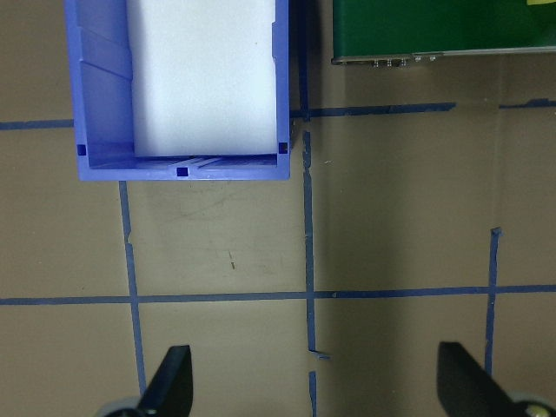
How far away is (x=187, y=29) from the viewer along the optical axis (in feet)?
1.521

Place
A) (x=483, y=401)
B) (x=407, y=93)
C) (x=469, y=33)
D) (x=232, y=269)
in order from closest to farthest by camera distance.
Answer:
(x=483, y=401), (x=469, y=33), (x=407, y=93), (x=232, y=269)

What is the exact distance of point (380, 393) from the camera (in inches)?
22.30

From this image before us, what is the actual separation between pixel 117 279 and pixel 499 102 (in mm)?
545

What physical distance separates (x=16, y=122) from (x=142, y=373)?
0.383 metres

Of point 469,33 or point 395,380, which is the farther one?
point 395,380

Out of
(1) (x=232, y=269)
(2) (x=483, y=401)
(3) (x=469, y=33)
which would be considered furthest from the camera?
(1) (x=232, y=269)

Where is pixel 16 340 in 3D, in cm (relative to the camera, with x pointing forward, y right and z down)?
(57.8, -38.2, 19.1)

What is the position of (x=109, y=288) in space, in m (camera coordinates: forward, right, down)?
(0.557, -0.238, 0.111)

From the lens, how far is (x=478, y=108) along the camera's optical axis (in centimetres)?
49.3

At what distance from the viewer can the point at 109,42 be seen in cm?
42.3

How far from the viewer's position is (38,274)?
1.832ft

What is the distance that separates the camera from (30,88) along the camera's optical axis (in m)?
0.513

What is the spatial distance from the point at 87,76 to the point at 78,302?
0.331 metres

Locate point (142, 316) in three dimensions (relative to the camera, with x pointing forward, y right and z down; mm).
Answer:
(563, -194, 151)

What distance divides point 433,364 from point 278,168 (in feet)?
1.229

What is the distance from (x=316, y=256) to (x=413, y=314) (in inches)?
6.03

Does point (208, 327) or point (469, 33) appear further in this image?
point (208, 327)

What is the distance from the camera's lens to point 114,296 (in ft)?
1.836

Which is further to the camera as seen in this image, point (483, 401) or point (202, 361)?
point (202, 361)

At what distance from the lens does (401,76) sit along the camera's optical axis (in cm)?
49.1

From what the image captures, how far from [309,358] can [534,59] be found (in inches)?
18.77

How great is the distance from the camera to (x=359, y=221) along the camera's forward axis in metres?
0.525
